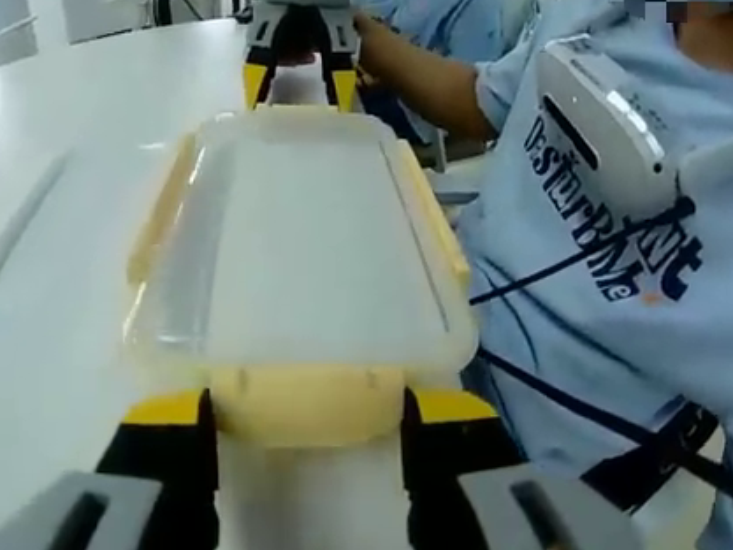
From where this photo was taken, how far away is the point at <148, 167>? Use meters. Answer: 0.218 meters
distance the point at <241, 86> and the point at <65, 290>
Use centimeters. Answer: 27.0 centimeters
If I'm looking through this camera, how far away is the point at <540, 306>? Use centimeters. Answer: 26.7 centimeters
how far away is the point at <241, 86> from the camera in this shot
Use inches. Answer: 12.6 inches
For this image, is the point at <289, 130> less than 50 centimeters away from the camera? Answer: Yes
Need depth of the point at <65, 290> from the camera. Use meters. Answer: 0.144 meters
